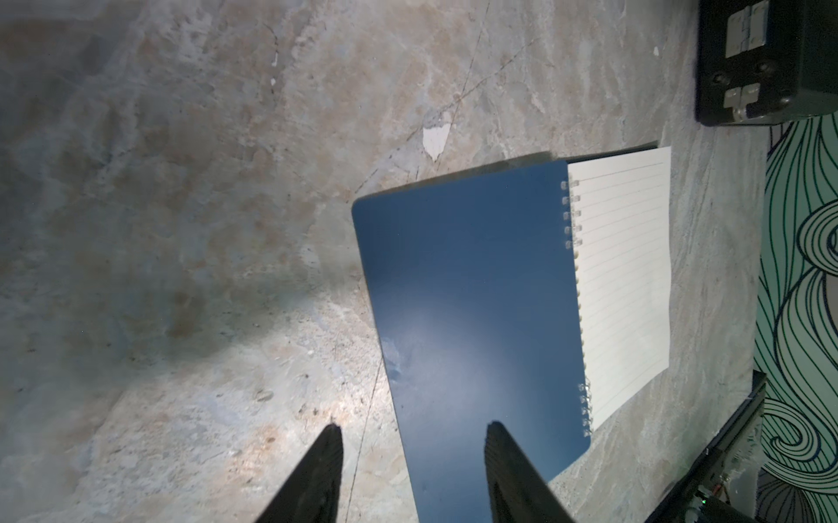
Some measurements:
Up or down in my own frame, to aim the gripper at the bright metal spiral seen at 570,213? It's up.
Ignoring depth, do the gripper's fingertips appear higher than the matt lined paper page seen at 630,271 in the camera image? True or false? False.
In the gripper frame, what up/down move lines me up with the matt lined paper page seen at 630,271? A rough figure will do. Go 4 cm down.
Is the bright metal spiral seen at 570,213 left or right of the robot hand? Right.
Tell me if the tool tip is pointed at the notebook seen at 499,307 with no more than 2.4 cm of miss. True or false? false
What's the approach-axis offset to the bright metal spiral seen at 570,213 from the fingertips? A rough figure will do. I'd say 15 cm.
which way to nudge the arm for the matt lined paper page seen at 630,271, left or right Should be right.
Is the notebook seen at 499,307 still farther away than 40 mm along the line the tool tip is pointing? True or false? true
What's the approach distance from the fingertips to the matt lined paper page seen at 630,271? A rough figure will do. 17 cm forward.
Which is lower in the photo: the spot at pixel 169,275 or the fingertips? In the photo, the fingertips appear lower than the spot at pixel 169,275.
